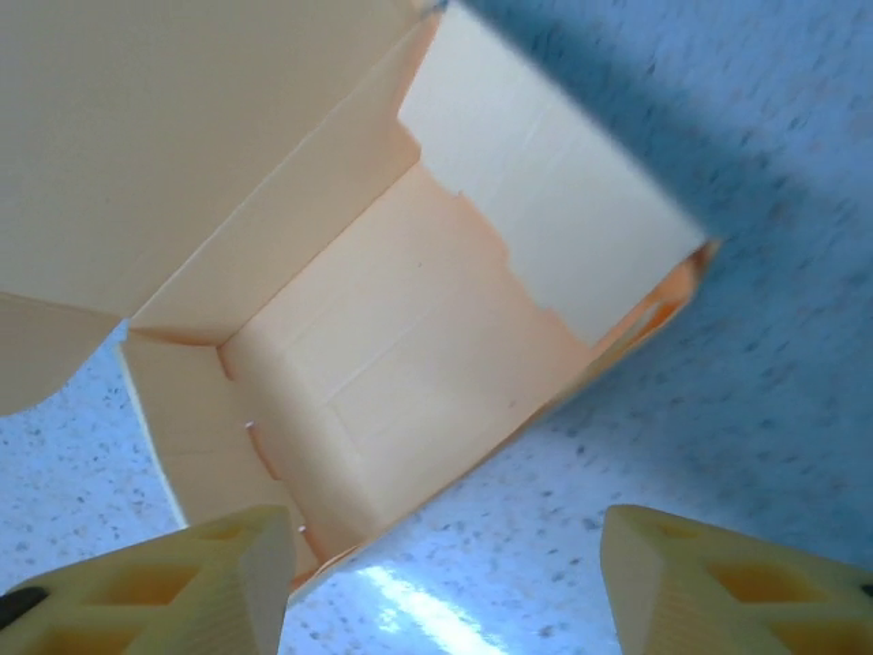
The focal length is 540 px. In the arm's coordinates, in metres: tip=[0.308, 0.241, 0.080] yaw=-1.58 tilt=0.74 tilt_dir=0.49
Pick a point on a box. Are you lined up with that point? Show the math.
Box: pixel (368, 244)
Spot straight below the gripper: (545, 487)
Error right in the image ≈ -0.061 m
Error up in the image ≈ 0.084 m
Image right, in the arm's axes = (cos(yaw), sin(yaw)) = (cos(-1.58), sin(-1.58)) = (-0.009, -1.000)
Image up, in the arm's axes = (-sin(yaw), cos(yaw)) = (1.000, -0.009)
Move = error right · image right + error up · image up = -0.061 · (-0.009, -1.000) + 0.084 · (1.000, -0.009) = (0.085, 0.060) m
Target = tip + move = (0.308, 0.241) + (0.085, 0.060) = (0.393, 0.301) m
Distance to move = √(0.085² + 0.060²) = 0.104 m
Lined up (within 0.02 m)? 0.104 ≥ 0.02, so no
